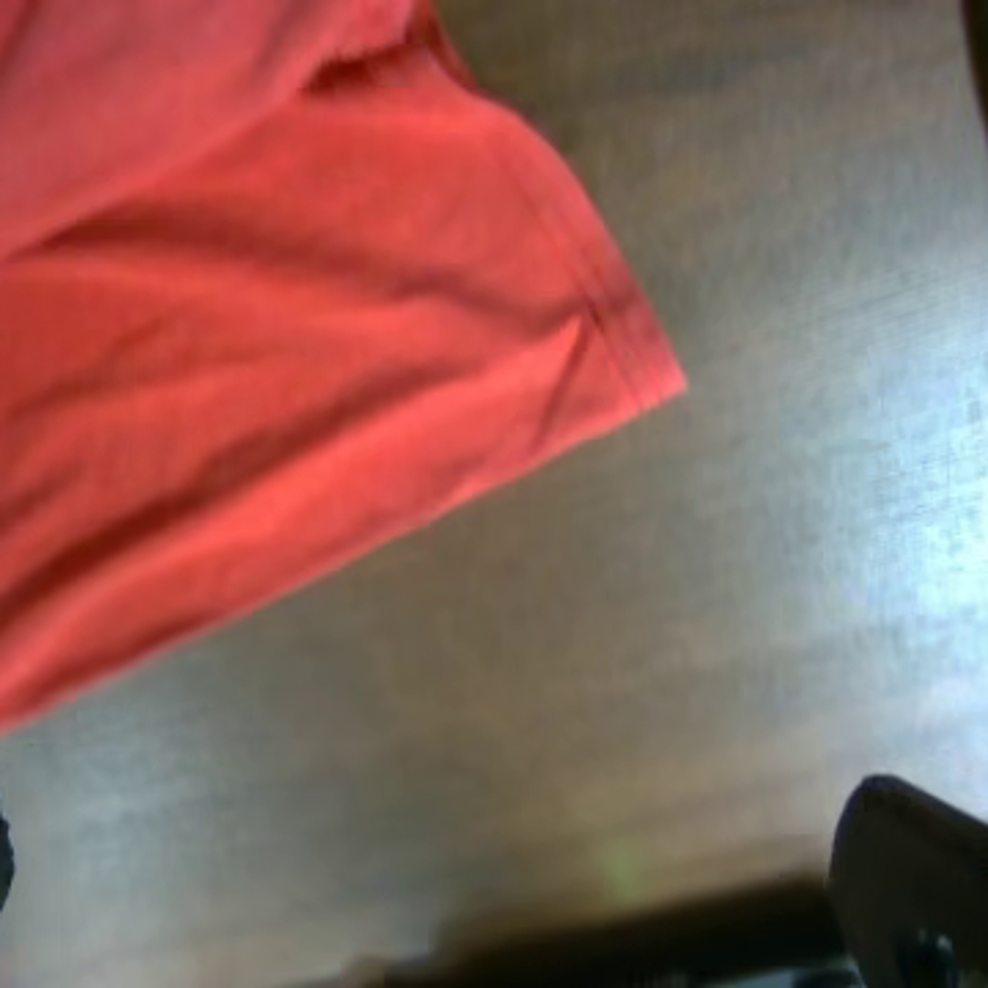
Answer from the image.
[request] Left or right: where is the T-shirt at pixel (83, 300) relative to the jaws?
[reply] left
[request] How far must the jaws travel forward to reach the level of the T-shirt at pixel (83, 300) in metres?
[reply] 0.202 metres
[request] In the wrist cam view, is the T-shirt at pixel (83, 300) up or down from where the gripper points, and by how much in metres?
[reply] 0.011 metres up
